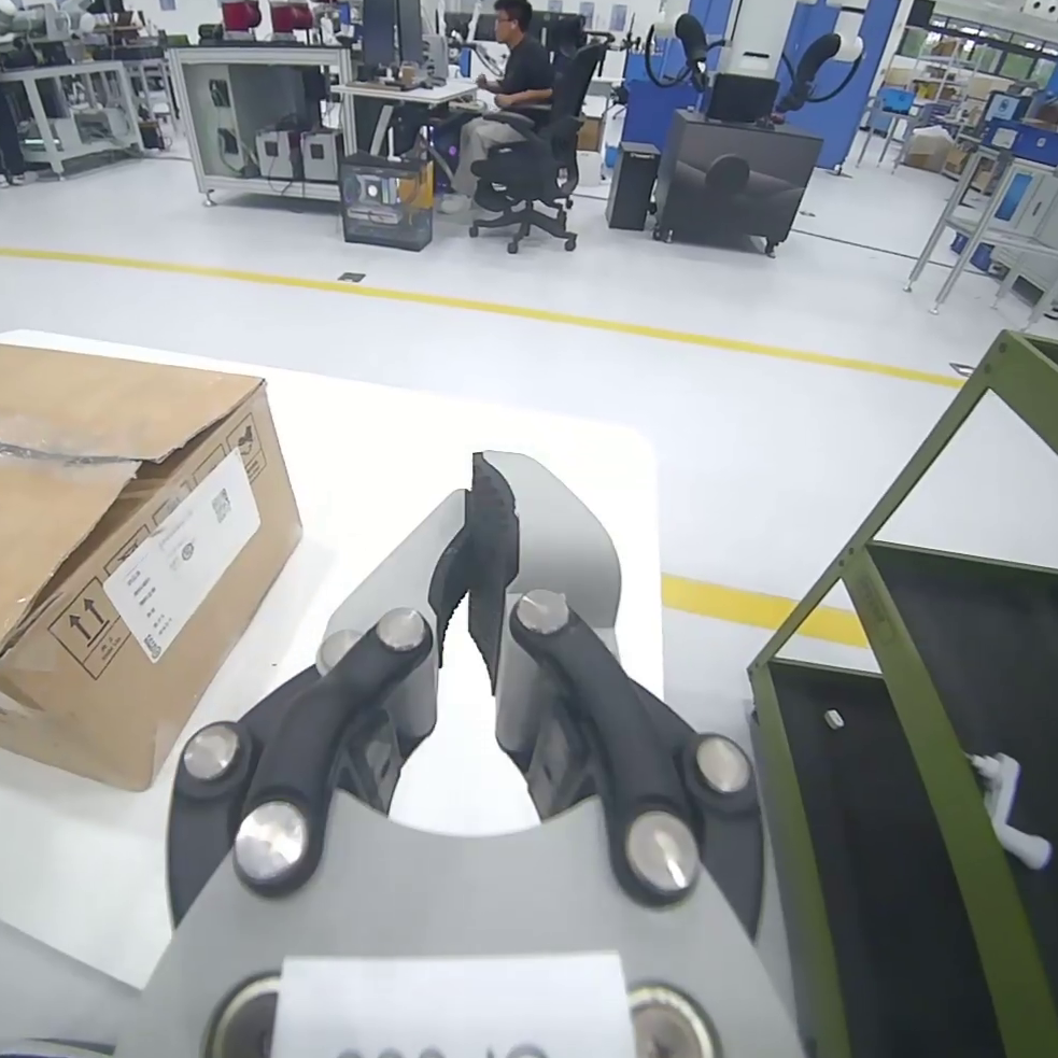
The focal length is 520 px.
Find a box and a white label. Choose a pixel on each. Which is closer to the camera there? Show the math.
Box: pixel (46, 547), depth ≈ 25.3 cm
White label: pixel (156, 590), depth ≈ 30.9 cm
Compare the depths: 25.3 < 30.9
Closer: box
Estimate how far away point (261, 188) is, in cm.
315.7
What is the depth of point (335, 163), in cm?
305.3
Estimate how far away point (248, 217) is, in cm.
312.4
